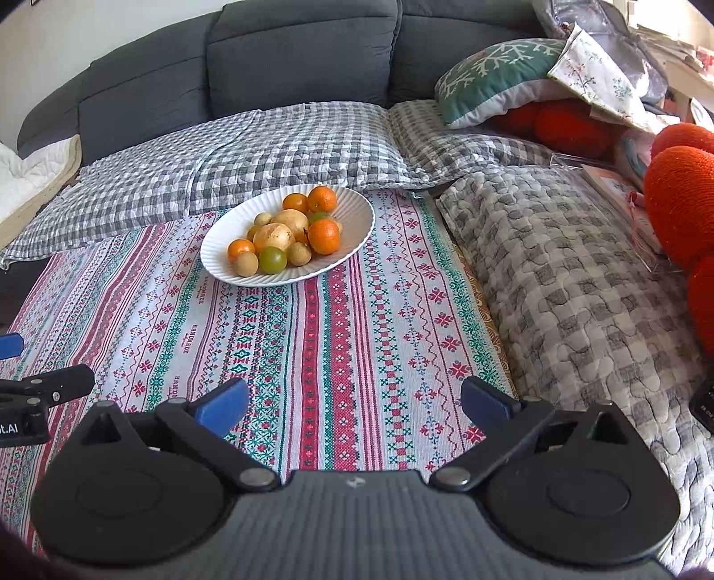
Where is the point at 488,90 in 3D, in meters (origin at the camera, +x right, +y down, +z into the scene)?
(0.219, -0.347, 0.431)

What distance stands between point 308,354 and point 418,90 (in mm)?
830

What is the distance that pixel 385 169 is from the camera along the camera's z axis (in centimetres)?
46.1

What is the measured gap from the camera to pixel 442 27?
67.4cm

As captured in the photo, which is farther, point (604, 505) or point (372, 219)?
point (372, 219)

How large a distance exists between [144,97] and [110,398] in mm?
1051

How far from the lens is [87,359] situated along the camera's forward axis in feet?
0.995

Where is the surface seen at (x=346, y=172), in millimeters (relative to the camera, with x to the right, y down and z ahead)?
(-11, -193, 468)

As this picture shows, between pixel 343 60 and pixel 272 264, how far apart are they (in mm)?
747

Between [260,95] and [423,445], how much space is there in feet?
3.181

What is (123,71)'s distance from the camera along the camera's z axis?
750mm

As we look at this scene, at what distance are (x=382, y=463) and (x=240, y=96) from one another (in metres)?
1.008

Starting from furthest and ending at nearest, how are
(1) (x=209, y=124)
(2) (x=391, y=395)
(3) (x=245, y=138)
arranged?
(1) (x=209, y=124) > (3) (x=245, y=138) > (2) (x=391, y=395)

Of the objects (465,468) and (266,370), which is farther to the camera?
(266,370)

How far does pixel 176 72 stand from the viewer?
774mm

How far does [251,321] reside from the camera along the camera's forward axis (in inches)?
13.23

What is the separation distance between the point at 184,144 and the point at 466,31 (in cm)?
82.9

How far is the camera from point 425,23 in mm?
676

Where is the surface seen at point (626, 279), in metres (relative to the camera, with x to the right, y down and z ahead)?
(0.252, -0.021, 0.231)

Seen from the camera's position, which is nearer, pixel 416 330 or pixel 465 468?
pixel 465 468

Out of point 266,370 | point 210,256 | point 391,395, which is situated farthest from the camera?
point 210,256

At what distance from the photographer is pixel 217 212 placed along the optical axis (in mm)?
495

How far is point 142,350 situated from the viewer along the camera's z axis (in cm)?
31.6
